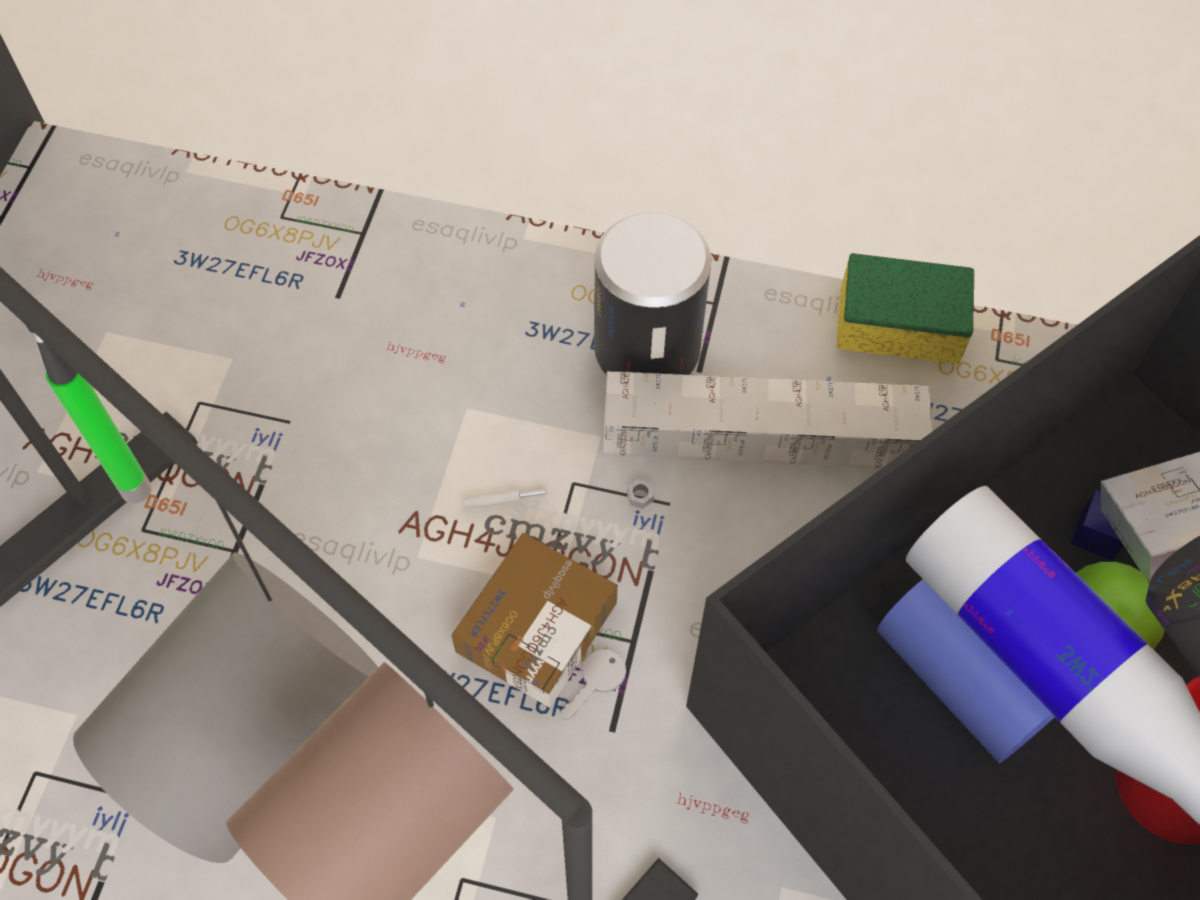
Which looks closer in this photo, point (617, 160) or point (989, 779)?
point (989, 779)

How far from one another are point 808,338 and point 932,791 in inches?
12.80

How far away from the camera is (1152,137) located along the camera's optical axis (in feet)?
6.523

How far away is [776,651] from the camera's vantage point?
33.82 inches

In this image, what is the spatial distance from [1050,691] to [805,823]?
158 millimetres

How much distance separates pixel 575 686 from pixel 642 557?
9.7 centimetres

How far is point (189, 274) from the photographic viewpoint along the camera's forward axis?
3.278 feet

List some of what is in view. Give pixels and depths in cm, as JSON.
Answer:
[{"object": "box", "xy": [762, 419], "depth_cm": 89.8}, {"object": "mug", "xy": [219, 707], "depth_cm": 58.6}]

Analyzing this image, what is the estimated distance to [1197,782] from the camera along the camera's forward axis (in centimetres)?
67.9

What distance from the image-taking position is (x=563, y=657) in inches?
32.57

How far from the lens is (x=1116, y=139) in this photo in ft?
6.516

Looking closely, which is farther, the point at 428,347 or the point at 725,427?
the point at 428,347

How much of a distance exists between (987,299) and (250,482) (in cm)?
121.6

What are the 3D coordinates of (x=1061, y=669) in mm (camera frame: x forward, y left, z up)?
(699, -233, -111)

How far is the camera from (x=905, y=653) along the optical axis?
0.822 m

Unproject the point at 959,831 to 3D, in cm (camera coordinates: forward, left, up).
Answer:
(80.6, -20.9, -22.2)

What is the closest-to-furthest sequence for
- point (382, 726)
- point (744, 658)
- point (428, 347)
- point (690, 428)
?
point (382, 726), point (744, 658), point (690, 428), point (428, 347)

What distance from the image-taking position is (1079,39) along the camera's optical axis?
2.081m
